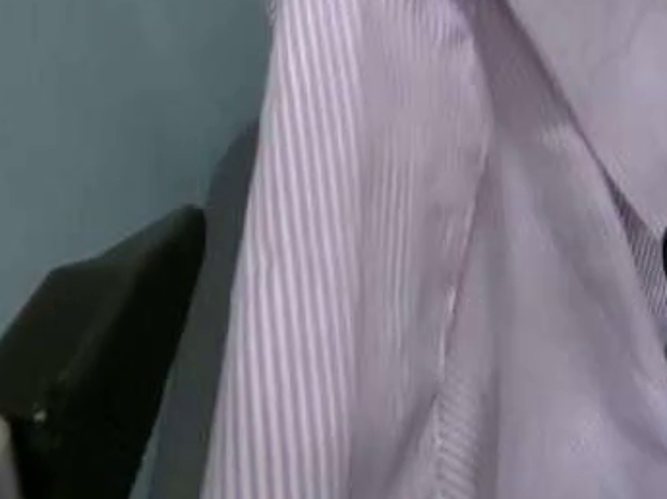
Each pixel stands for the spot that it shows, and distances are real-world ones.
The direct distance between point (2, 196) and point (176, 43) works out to 280 millimeters.
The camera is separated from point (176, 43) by 757 millimeters.
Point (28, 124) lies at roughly 572 millimeters from the camera.
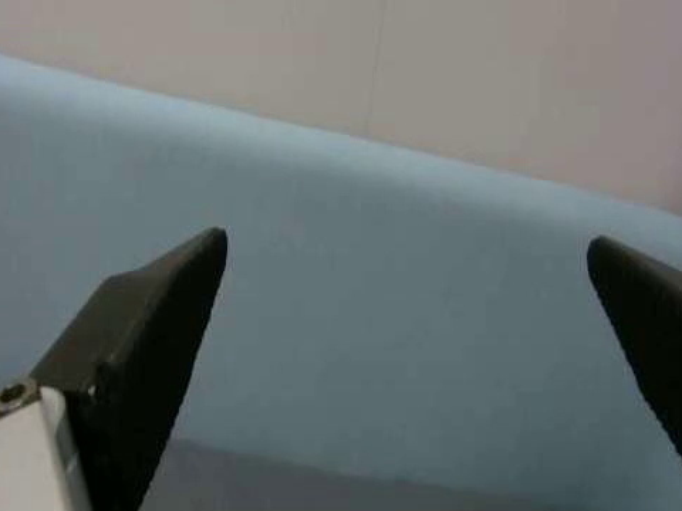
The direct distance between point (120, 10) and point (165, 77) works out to 87 millimeters.
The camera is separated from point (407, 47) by 662 millimeters.
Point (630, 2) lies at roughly 644 millimeters from the camera.
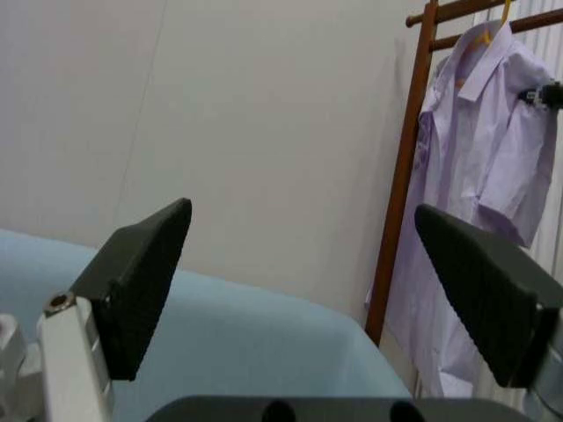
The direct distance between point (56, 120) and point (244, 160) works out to 339 millimeters.
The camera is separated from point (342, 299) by 850 millimeters.
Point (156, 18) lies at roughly 530 millimeters from the camera.
